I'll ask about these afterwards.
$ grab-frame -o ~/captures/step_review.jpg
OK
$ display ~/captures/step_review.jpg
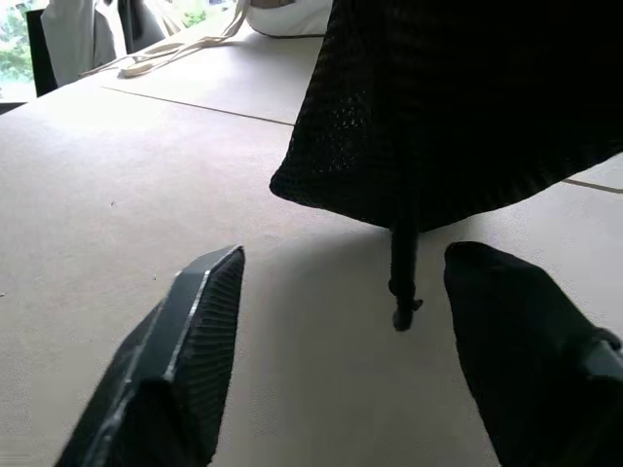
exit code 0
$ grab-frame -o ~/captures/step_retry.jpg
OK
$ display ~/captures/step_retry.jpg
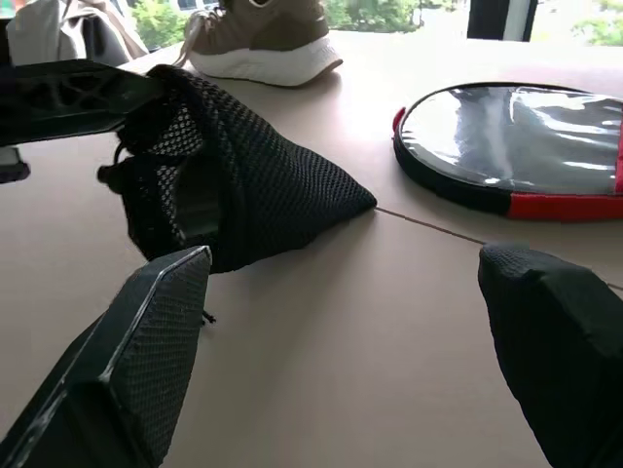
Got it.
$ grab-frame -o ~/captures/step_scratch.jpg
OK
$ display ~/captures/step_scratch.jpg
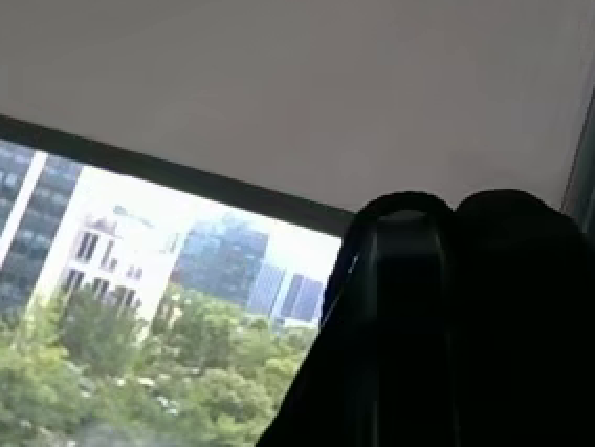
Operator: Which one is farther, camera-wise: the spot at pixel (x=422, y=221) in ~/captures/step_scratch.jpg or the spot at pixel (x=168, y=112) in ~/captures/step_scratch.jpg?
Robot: The spot at pixel (x=168, y=112) in ~/captures/step_scratch.jpg lies farther out.
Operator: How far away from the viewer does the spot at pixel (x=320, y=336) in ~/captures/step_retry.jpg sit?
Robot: The spot at pixel (x=320, y=336) in ~/captures/step_retry.jpg sits about 0.184 meters away.
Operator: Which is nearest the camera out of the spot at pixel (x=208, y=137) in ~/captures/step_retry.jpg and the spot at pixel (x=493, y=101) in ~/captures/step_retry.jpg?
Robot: The spot at pixel (x=208, y=137) in ~/captures/step_retry.jpg is nearer the lens.
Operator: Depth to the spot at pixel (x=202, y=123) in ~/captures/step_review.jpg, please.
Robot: I'd estimate 0.273 meters.
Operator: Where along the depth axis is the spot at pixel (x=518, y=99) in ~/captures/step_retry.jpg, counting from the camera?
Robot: The camera is 0.318 meters from the spot at pixel (x=518, y=99) in ~/captures/step_retry.jpg.
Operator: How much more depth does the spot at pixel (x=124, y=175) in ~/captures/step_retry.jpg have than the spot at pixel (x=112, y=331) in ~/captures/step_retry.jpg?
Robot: Close to 0.110 meters.
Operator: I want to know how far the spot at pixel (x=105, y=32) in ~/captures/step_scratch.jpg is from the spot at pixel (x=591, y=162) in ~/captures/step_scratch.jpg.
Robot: ~0.455 meters
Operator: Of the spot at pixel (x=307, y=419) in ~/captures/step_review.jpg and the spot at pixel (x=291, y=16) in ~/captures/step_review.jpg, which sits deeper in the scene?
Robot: Looks like the spot at pixel (x=291, y=16) in ~/captures/step_review.jpg.
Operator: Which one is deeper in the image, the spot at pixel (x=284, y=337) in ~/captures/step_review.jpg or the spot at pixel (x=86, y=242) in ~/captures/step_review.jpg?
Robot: I'd go with the spot at pixel (x=86, y=242) in ~/captures/step_review.jpg.
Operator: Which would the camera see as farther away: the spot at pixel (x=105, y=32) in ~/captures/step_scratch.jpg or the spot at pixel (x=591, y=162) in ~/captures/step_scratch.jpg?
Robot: I'd go with the spot at pixel (x=105, y=32) in ~/captures/step_scratch.jpg.
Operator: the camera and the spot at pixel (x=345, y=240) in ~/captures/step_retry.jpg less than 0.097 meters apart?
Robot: No
